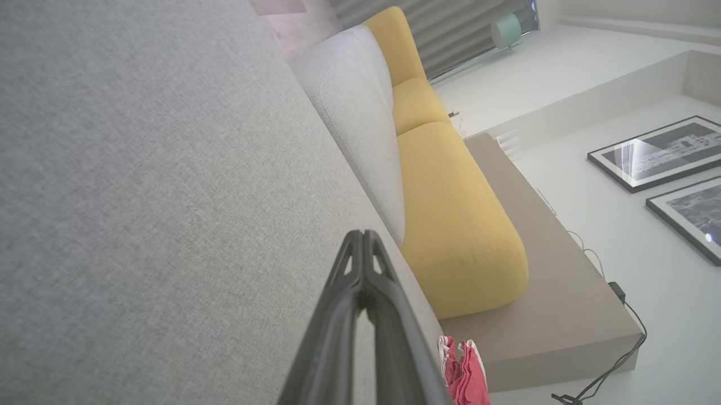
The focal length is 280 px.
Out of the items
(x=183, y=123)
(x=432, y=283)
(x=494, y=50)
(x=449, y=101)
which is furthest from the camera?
(x=494, y=50)

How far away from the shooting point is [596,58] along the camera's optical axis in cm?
201.9

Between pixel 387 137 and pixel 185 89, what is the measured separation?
2.929 feet

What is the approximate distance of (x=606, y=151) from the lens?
1.642m

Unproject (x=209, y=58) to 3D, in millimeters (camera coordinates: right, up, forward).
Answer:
(-132, 137, 235)

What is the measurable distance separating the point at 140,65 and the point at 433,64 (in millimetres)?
3844

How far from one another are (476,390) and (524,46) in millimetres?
3582

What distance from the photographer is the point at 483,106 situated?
2.235 m

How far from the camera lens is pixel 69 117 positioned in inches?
5.03

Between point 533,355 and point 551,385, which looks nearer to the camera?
point 533,355

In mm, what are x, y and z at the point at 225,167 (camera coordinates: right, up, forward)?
(-102, 36, 207)

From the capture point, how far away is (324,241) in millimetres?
299

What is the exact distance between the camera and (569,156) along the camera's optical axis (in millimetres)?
1754

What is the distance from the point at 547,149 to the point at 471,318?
154.6 centimetres

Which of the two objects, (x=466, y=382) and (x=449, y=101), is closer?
(x=466, y=382)

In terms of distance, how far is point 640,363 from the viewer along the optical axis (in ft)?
2.818

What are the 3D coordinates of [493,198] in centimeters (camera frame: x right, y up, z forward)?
(49.2, 5.8, 101.9)

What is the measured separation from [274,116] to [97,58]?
0.160 meters

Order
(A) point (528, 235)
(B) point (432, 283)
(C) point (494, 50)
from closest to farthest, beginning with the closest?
(B) point (432, 283) → (A) point (528, 235) → (C) point (494, 50)

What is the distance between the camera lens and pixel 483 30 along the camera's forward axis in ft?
10.411

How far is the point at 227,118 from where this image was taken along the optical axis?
22.7 centimetres

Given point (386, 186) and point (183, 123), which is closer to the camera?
point (183, 123)

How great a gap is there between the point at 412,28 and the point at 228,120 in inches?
146.57
